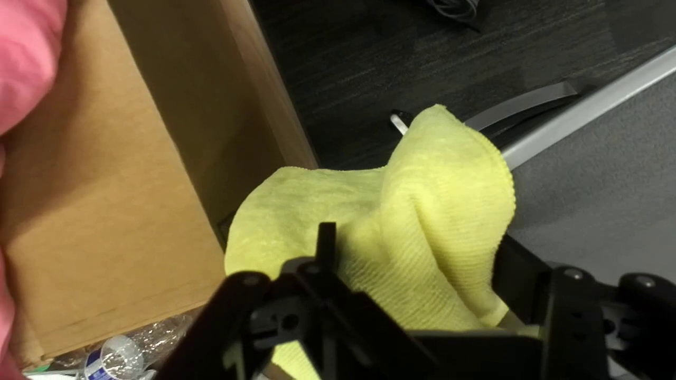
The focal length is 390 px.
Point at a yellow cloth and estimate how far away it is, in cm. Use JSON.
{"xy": [421, 210], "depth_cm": 14.0}
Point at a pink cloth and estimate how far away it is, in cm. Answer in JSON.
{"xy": [31, 17], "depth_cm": 20.9}
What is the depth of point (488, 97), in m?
1.161
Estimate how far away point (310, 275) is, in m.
0.119
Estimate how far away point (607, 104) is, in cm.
14.3
